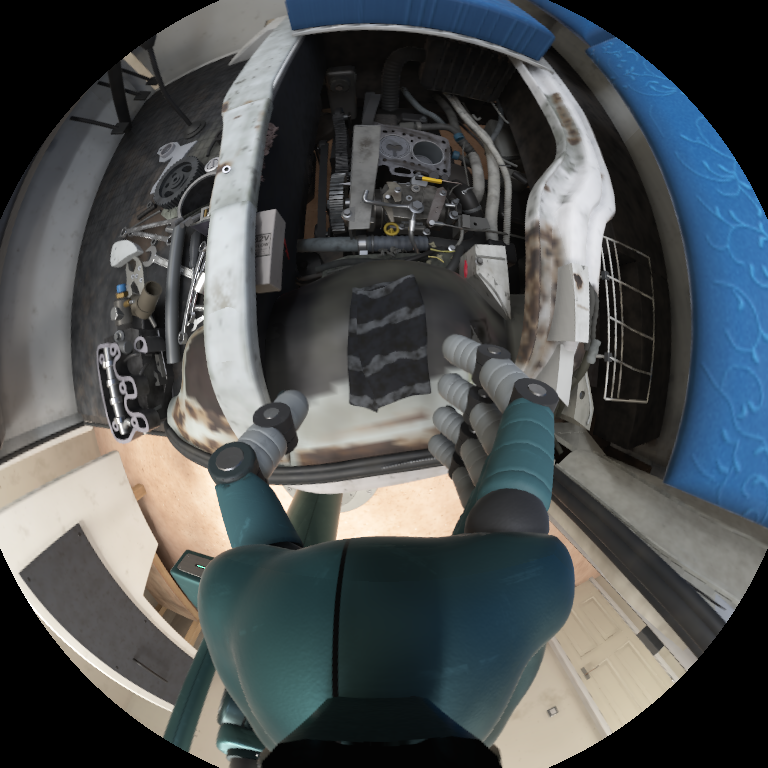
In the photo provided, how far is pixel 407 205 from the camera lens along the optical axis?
1.176ft

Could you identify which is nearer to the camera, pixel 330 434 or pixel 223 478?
pixel 223 478

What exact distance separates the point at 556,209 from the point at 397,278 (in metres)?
0.22

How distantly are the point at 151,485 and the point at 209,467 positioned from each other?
1850 millimetres

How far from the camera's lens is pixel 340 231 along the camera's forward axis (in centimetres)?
42.9

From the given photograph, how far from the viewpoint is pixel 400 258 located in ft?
1.28

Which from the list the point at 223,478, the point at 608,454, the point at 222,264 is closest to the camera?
the point at 223,478

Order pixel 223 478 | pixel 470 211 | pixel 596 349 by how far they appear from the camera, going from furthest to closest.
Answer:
1. pixel 470 211
2. pixel 596 349
3. pixel 223 478

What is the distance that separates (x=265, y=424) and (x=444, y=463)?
107mm

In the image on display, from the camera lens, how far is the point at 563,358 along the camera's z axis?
23.2cm

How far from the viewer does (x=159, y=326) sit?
0.34 meters

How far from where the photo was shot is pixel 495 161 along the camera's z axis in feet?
1.20

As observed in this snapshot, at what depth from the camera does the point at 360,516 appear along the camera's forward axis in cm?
113.3

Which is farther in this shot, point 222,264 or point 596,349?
point 596,349

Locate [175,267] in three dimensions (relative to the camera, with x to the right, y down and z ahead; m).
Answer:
(-0.368, -0.205, 0.302)

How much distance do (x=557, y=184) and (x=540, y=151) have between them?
27.8cm

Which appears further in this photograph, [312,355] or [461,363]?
[312,355]

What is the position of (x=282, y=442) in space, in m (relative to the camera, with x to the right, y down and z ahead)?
(-0.048, 0.028, 0.110)

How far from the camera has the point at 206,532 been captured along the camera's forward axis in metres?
1.11

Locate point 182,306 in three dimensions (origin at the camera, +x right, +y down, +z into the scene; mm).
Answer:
(-368, -142, 341)

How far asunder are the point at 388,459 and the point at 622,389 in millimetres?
405

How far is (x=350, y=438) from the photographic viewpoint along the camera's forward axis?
0.31m

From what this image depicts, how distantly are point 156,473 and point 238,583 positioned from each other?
1.79 meters
